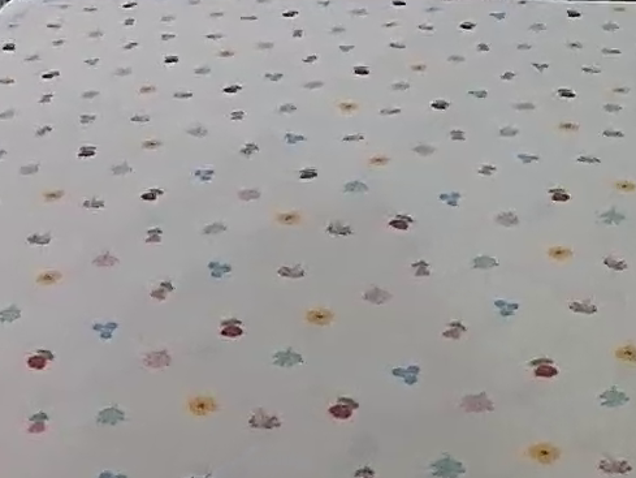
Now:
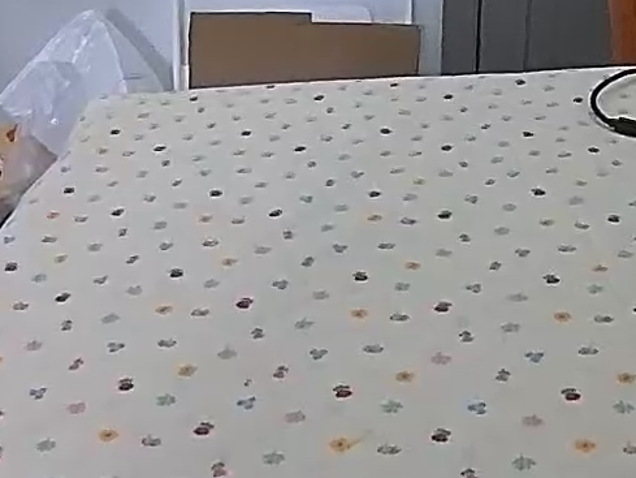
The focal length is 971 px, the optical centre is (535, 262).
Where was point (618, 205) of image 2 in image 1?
out of view
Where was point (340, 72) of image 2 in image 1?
out of view
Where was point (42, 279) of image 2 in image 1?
out of view
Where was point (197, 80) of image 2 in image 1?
out of view
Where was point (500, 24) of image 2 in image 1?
out of view
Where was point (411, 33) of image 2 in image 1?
out of view
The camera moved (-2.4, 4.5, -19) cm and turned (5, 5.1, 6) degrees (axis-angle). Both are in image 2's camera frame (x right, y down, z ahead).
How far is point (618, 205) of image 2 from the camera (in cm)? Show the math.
Same point in image 1: out of view, so can't triangulate
Estimated depth: about 52.3 cm
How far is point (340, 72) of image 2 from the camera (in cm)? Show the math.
Same point in image 1: out of view, so can't triangulate
Estimated depth: about 179.6 cm
